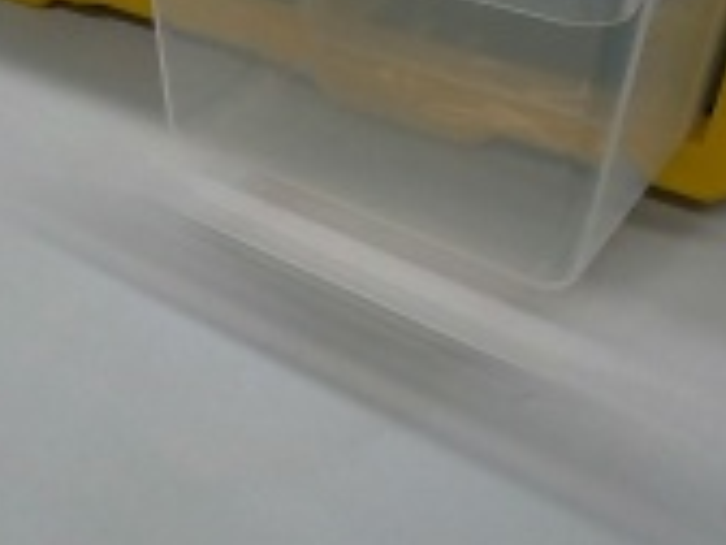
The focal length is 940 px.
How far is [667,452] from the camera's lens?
0.207 meters

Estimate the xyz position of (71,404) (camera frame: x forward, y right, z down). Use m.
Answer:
(0.207, -0.067, 0.030)

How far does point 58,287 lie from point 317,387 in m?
0.076

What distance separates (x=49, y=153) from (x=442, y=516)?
0.562ft

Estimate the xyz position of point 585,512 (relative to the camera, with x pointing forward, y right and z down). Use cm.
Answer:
(19.4, 4.2, 4.7)

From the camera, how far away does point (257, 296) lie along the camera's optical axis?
0.783 feet

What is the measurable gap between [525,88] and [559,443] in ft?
0.243

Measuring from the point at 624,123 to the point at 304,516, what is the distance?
0.098 meters

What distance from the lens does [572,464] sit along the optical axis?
203 millimetres

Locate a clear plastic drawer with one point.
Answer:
(425, 6)

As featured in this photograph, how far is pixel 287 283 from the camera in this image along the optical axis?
243 millimetres

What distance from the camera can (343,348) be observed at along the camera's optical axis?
0.226 metres

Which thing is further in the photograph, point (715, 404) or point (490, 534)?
point (715, 404)

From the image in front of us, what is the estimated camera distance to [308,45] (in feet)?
0.685

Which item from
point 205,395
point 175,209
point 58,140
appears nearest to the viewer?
point 205,395

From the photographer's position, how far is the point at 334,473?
0.647 ft

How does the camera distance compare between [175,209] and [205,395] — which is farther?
[175,209]

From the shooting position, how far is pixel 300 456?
0.656ft
